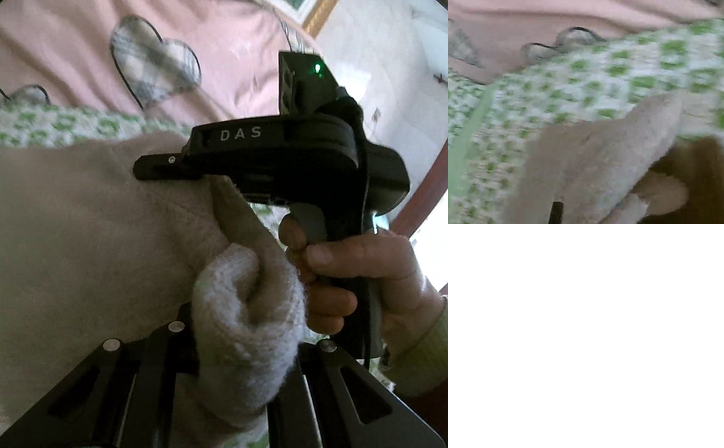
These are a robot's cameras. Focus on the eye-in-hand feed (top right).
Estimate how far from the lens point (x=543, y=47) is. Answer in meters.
0.448 meters

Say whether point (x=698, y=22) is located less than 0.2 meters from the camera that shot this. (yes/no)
no

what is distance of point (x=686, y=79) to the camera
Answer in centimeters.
24.3 centimeters

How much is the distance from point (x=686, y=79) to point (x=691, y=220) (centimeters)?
15.9 centimeters

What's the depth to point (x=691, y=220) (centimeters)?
13.9 centimeters

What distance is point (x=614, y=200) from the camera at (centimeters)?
9.1 centimeters

